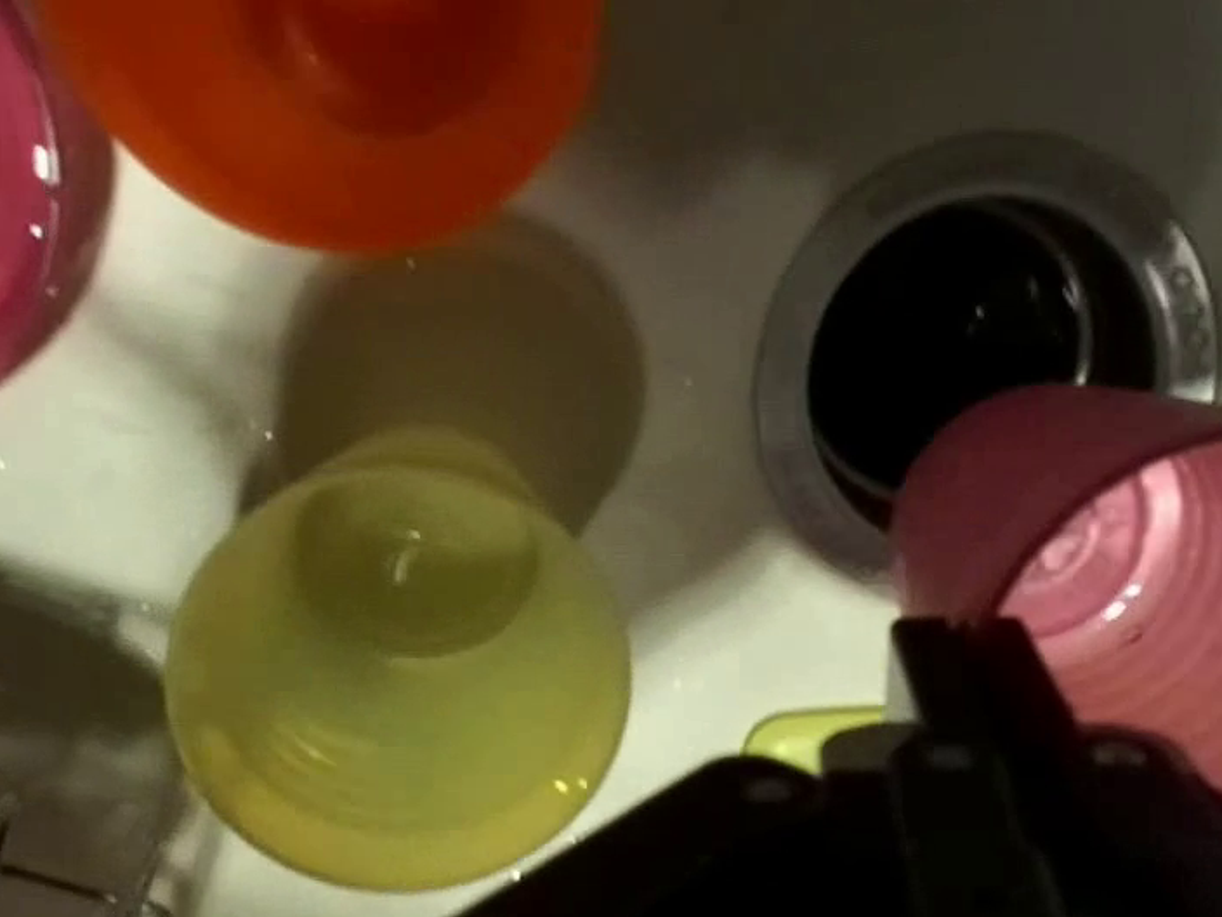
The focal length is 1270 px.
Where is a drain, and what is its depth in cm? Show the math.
Pixel: (1000, 273)
Endpoints: (759, 432), (1172, 218)
Size in the image = √((1172 - 759)² + (432 - 218)²) = 465 px
True size ≈ 10.7 cm
Distance from the camera = focal length × true size / size in the image = 1270 × 10.7 / 465 = 29.2 cm
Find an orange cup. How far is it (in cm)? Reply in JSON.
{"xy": [337, 82], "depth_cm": 25.6}
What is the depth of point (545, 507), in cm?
29.2
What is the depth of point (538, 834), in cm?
24.9
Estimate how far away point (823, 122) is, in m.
0.276
